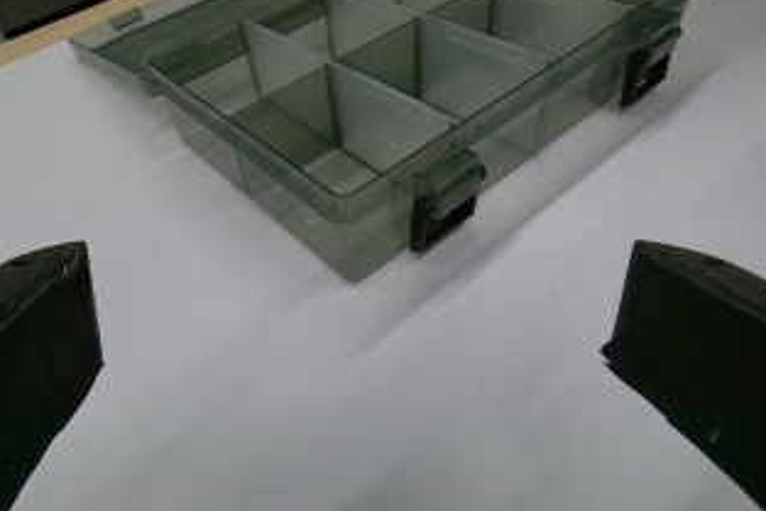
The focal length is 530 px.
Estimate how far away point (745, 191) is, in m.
0.186
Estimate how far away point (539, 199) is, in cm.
19.7
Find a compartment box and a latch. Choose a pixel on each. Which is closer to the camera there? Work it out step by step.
Compartment box: pixel (370, 84), depth ≈ 19.0 cm
Latch: pixel (449, 184), depth ≈ 16.5 cm
Depths: 16.5 < 19.0
Closer: latch
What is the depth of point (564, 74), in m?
0.185
